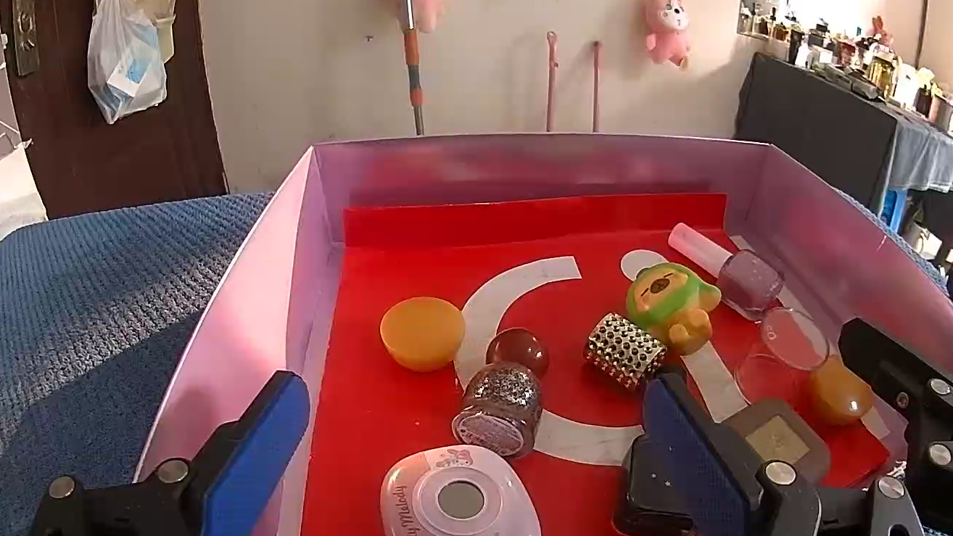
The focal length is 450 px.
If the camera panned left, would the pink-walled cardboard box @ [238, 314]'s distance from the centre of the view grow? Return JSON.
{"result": "no"}
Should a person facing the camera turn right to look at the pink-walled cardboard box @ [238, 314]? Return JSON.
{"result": "yes"}
